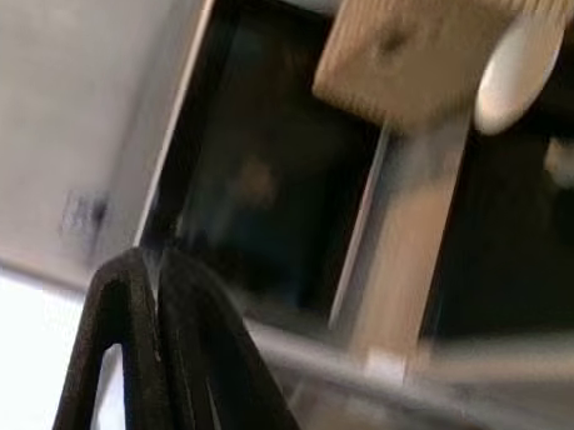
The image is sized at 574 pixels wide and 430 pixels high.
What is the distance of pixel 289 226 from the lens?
1.07 m

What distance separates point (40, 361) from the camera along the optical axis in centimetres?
64.8

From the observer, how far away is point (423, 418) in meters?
0.79

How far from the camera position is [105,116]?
1.47 meters

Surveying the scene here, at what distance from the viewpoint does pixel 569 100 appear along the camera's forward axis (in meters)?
0.67

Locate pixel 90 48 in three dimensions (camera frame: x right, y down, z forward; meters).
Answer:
(-0.358, -0.306, 1.480)

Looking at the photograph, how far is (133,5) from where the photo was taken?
152.5 cm

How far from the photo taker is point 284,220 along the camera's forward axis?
1.07 meters

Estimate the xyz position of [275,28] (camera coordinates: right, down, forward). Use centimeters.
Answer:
(-2.1, -22.9, 105.8)

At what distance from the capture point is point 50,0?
1.47m

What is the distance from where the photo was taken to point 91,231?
4.614 feet

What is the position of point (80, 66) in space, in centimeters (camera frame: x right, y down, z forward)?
(-37.4, -27.2, 146.7)
